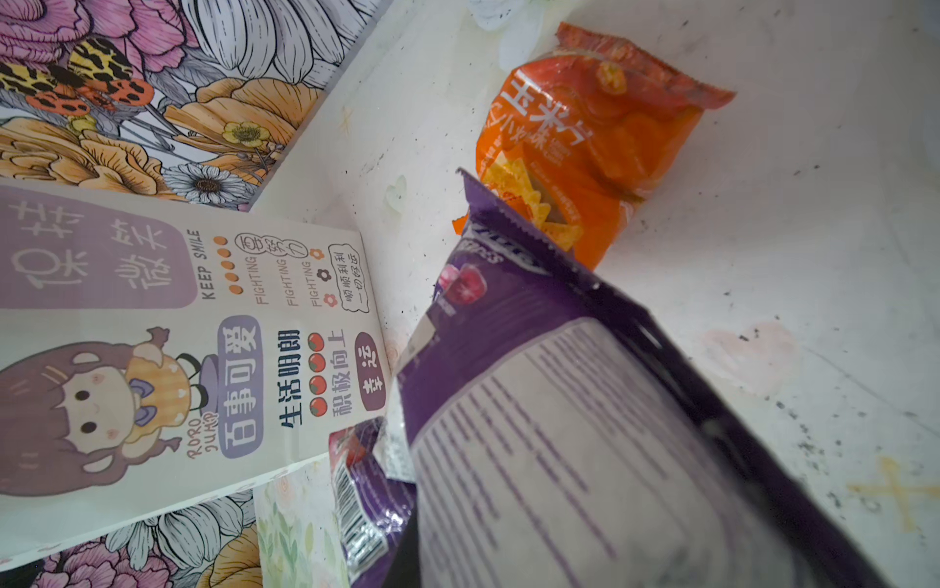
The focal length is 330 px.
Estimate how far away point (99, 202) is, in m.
0.206
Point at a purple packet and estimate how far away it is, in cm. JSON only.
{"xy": [373, 501], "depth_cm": 10.2}
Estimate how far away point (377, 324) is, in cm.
35.2
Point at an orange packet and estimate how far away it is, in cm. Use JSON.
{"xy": [595, 113], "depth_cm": 15.7}
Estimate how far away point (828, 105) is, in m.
0.141
